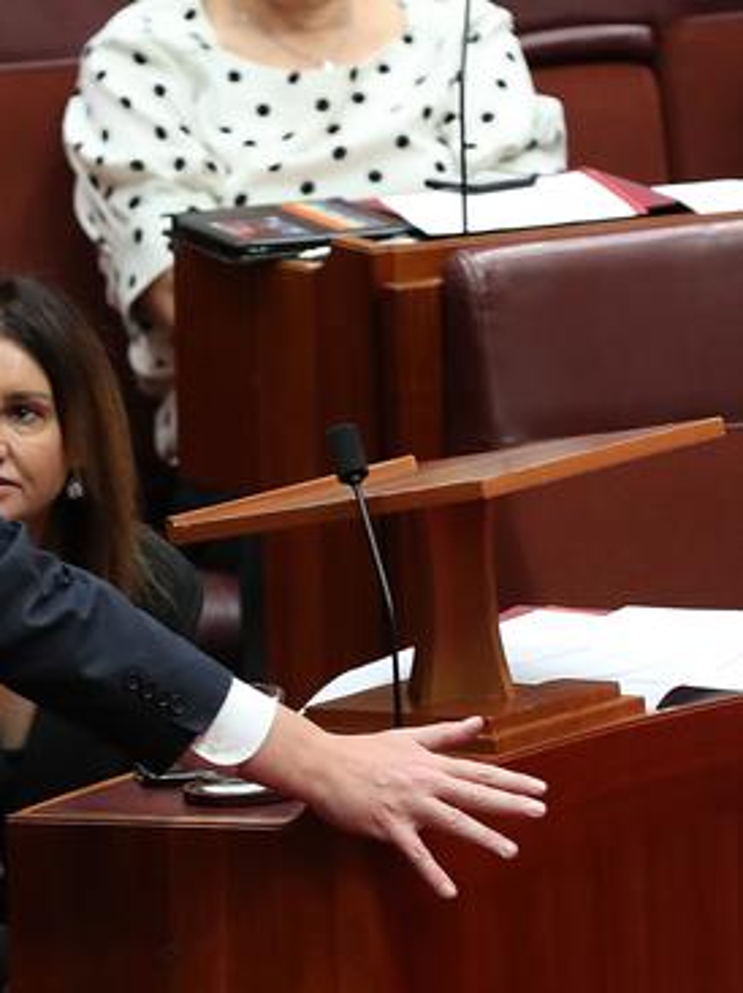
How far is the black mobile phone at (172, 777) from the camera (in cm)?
787.2
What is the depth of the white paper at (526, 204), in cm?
878.3
